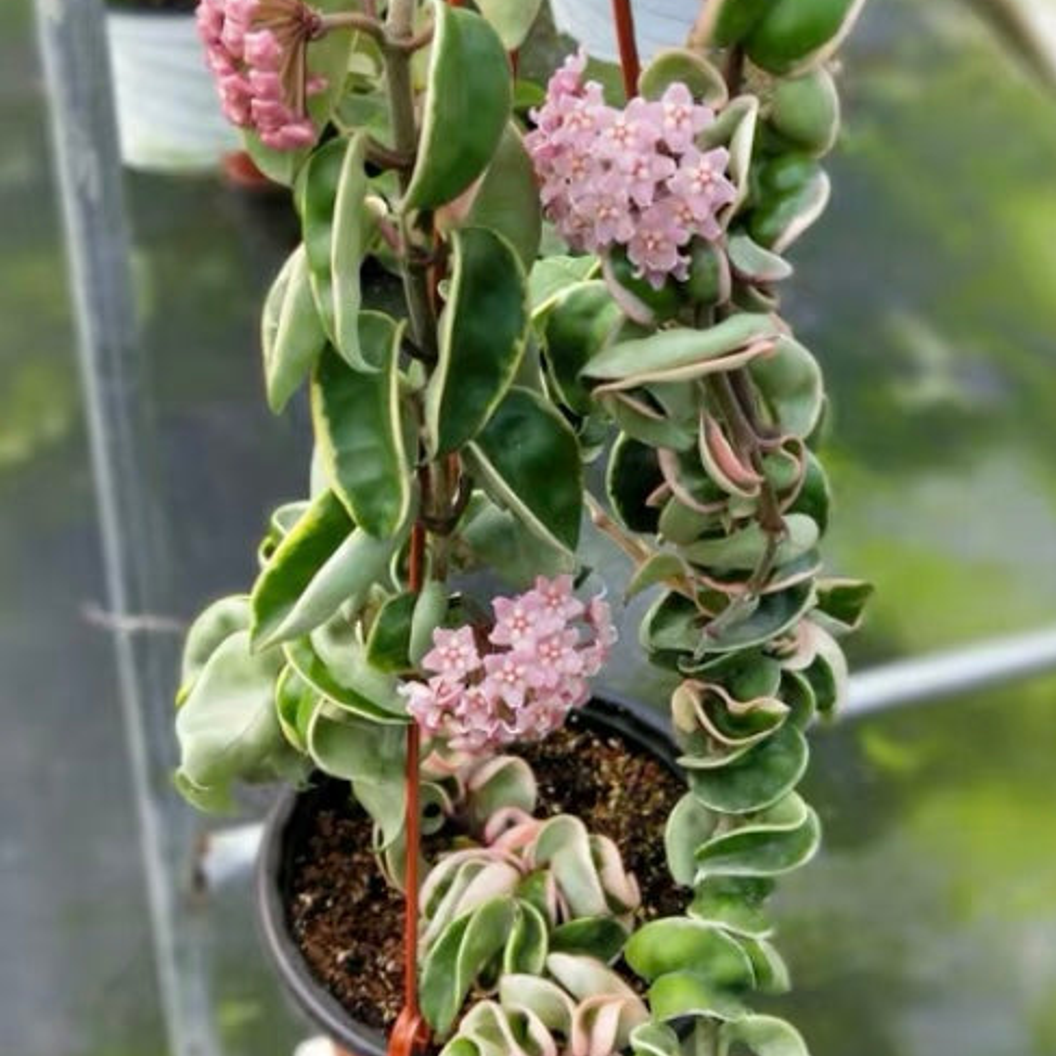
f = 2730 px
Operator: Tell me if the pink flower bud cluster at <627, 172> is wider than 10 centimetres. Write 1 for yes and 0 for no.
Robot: 0
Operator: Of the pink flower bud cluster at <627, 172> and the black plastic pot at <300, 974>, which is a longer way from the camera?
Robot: That would be the black plastic pot.
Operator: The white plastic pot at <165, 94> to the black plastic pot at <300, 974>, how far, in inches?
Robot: Close to 20.3 inches.
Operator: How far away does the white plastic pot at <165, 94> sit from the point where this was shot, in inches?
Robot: Looks like 50.9 inches.
